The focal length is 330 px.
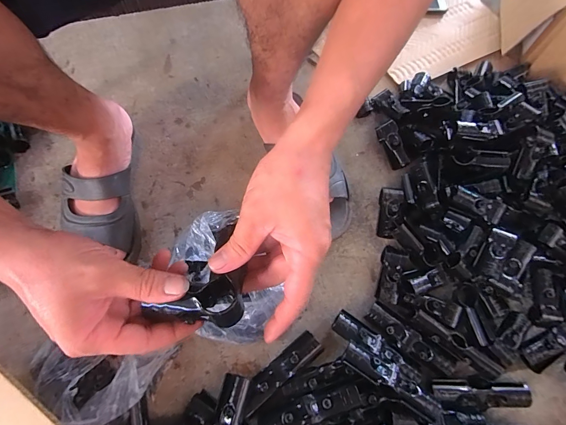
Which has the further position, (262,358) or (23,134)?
(23,134)

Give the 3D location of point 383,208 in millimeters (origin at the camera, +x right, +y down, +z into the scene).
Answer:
(162, -7, 525)

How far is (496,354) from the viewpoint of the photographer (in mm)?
457

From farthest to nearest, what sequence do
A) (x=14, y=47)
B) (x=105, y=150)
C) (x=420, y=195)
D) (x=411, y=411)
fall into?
(x=420, y=195)
(x=105, y=150)
(x=411, y=411)
(x=14, y=47)

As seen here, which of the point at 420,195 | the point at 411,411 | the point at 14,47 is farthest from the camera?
the point at 420,195

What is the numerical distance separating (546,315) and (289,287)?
44.4cm

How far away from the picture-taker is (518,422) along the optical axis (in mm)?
449

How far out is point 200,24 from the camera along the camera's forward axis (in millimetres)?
687

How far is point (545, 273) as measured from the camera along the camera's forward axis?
1.591 feet

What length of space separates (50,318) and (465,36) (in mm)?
835

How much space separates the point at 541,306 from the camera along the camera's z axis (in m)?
0.48

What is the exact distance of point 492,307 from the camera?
0.48 m

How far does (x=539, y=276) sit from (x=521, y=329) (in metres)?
0.09

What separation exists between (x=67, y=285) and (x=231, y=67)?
536 mm

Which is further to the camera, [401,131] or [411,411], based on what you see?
[401,131]

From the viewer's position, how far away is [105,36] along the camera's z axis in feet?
2.20

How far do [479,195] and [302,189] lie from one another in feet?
1.21

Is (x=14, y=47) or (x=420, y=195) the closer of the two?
(x=14, y=47)

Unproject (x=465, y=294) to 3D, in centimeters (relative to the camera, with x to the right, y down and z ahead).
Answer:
(28.1, 12.6, 49.9)

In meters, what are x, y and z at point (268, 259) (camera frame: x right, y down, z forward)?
(-0.014, 0.045, 0.316)

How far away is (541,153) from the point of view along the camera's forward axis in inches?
19.53

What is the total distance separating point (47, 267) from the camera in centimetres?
23.1

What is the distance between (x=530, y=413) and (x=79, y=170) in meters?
0.73
